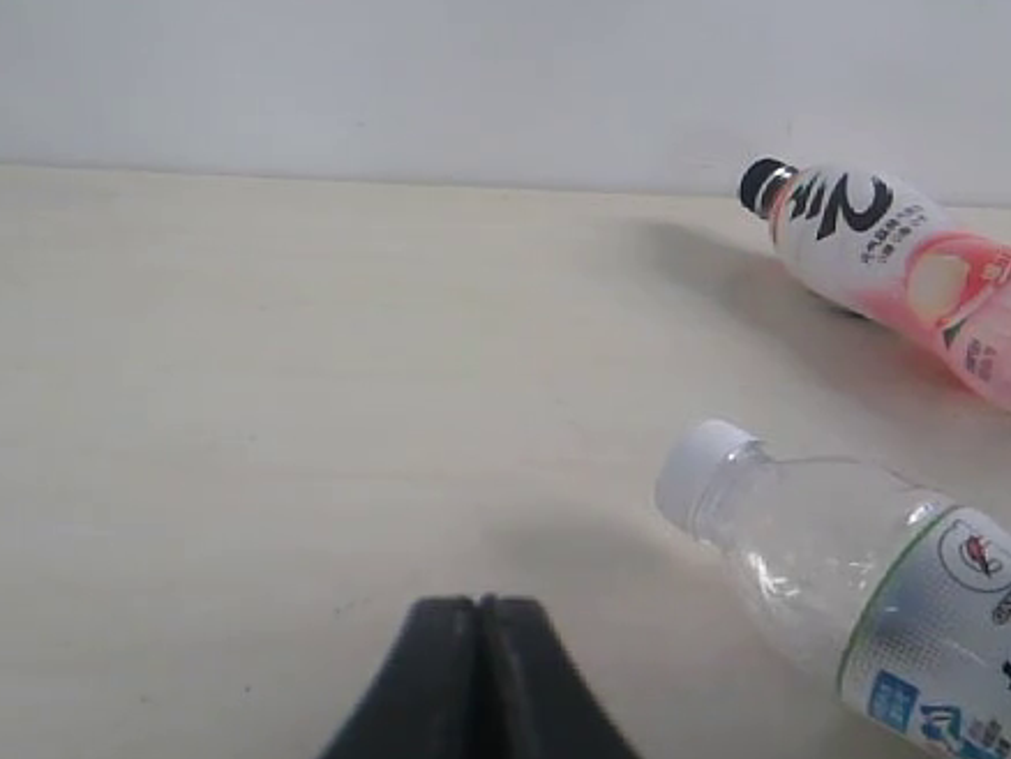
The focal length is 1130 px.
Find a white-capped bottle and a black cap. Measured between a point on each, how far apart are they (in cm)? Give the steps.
White-capped bottle: at (949, 635), depth ~ 27.8 cm
Black cap: at (765, 169), depth ~ 60.9 cm
Difference in the image plane ~ 17.9 cm
Depth difference = 60.9 - 27.8 = 33.1 cm
Total distance = sqrt(difference in the image plane**2 + depth difference**2) = sqrt(17.9**2 + 33.1**2) = 37.6 cm
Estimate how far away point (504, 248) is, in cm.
60.8
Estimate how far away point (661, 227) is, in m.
0.645
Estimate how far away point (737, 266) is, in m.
0.609
